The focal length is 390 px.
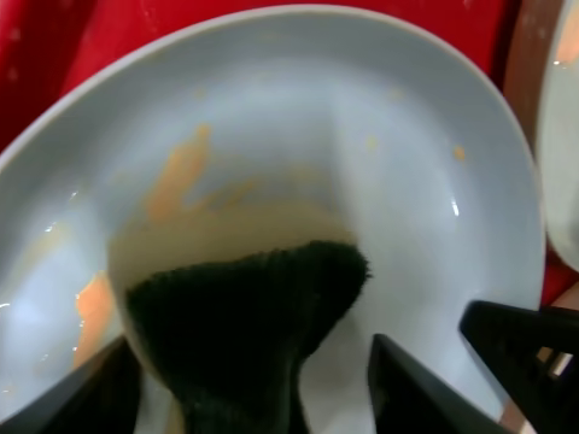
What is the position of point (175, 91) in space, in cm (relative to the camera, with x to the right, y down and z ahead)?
(-2.5, -2.8, 8.4)

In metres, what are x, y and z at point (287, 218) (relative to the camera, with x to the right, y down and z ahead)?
(-0.001, 0.001, 0.108)

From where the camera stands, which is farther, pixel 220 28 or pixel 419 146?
pixel 419 146

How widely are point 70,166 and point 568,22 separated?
0.172 metres

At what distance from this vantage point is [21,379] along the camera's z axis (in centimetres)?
8.4

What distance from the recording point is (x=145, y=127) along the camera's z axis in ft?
0.274

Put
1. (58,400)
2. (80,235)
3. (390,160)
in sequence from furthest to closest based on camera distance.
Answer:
(390,160) > (80,235) > (58,400)

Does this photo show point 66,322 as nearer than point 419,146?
Yes

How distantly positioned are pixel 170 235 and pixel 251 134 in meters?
0.032

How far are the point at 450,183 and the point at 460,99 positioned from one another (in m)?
0.030

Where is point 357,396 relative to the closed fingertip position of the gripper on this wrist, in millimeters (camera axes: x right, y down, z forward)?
(34, 29, 45)

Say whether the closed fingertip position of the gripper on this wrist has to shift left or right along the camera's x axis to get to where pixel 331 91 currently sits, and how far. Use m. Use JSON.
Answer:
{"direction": "right", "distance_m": 0.021}

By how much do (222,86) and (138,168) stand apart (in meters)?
0.027

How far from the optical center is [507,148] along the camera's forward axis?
12.4 centimetres

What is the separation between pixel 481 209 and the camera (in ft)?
0.456

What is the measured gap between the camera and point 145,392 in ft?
0.328

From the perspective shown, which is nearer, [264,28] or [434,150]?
[264,28]

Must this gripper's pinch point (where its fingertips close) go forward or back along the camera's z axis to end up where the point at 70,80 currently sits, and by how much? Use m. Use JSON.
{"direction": "back", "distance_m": 0.017}

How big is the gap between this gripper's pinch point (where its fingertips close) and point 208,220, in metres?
0.035

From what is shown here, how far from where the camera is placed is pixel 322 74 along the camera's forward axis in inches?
3.98

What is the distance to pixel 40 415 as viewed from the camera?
57 millimetres

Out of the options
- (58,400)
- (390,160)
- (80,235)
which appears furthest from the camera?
(390,160)

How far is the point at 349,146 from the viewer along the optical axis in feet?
0.369

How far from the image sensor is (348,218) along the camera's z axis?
4.69 inches

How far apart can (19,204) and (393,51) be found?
0.308 feet

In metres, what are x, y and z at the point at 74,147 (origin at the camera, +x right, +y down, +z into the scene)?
(-0.044, -0.014, 0.076)
